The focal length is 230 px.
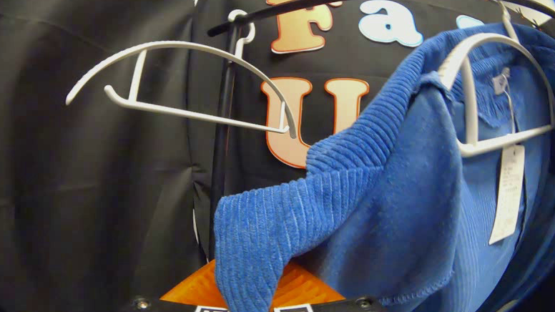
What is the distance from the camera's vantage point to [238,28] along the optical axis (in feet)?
0.90

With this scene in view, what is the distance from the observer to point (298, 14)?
649 millimetres

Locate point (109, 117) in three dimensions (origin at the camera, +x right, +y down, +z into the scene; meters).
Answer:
(-0.382, -0.093, 0.411)

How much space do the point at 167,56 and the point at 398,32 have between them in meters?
0.78

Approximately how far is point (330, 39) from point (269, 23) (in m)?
0.22

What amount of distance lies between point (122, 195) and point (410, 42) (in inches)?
39.31

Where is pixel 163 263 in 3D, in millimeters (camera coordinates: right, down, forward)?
(-337, 390, 572)

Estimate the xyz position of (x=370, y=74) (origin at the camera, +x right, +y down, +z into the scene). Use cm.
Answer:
(29.1, -27.3, 62.1)

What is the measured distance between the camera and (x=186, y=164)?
72.8 cm

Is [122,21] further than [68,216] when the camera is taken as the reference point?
Yes

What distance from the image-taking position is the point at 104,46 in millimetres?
351

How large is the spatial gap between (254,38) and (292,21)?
0.488 feet

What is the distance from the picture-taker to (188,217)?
2.349ft

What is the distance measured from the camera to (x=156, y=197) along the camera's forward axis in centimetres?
58.4

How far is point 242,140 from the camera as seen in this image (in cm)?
74.9

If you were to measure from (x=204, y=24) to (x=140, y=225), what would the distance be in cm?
83.0

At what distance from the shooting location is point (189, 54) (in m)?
0.72

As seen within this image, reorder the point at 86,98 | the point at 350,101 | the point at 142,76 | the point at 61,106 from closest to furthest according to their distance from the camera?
1. the point at 61,106
2. the point at 86,98
3. the point at 142,76
4. the point at 350,101

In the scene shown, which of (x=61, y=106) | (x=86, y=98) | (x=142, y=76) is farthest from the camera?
(x=142, y=76)

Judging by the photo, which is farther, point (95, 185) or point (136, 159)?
point (136, 159)

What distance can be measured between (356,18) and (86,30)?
79.8 centimetres

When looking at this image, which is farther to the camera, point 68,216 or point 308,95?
point 308,95

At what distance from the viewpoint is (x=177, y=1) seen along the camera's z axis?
1.966 ft
